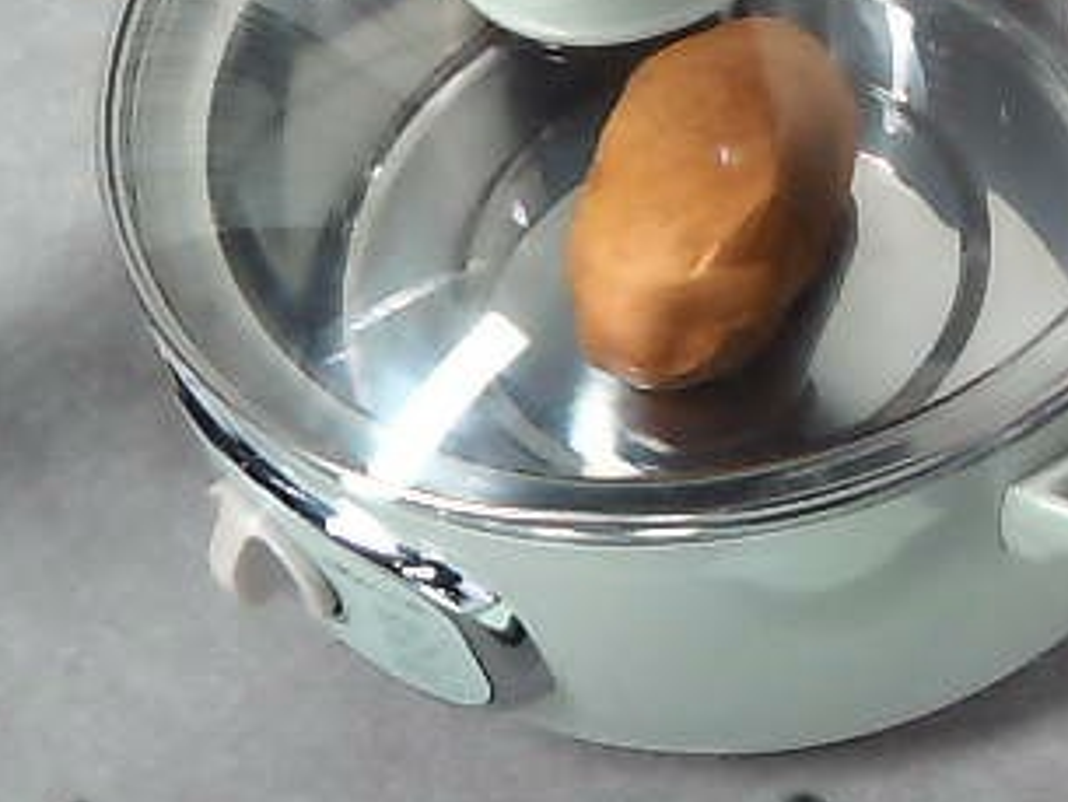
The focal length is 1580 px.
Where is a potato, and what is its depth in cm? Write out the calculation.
Pixel: (712, 208)
Opposite edges: (654, 387), (777, 18)
Size in pixels = √((777 - 654)² + (387 - 18)²) = 389 px
Physical size ≈ 9.0 cm
Depth = focal length × physical size / size in pixels = 1580 × 9.0 / 389 = 36.6 cm
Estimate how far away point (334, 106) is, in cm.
41.2
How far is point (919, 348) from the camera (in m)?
0.38
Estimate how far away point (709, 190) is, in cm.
34.1
